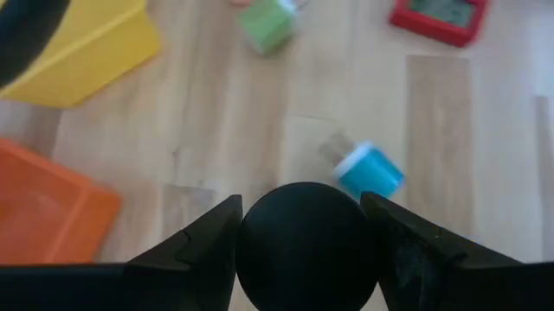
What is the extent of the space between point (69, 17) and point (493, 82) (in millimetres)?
283

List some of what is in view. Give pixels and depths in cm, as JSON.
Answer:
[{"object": "red rectangle", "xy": [440, 17], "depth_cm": 20.3}, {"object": "green block", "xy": [269, 24], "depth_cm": 19.2}, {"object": "light-blue block", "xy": [370, 169], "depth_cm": 16.9}, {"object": "wooden bench", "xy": [224, 112], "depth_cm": 21.0}, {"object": "yellow basket", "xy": [86, 47], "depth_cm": 16.5}, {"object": "orange basket", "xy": [48, 215], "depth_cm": 20.0}]

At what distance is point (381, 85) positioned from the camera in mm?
207

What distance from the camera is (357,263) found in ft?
0.267

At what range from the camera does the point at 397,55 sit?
211 mm

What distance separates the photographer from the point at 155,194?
20.2cm

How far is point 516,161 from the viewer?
0.632ft

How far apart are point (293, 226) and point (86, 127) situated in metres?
0.205

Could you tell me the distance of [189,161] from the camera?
0.673 ft

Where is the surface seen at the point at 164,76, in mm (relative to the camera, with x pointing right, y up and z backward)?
(-89, 64, -218)

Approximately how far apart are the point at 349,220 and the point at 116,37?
17.7 cm

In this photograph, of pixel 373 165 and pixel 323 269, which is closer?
pixel 323 269

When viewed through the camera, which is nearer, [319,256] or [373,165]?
[319,256]

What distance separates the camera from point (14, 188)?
0.202 m

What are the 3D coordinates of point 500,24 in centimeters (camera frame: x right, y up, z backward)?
(16.9, 10.2, -21.1)

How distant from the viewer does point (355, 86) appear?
8.20 inches

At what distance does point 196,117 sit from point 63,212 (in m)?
0.117
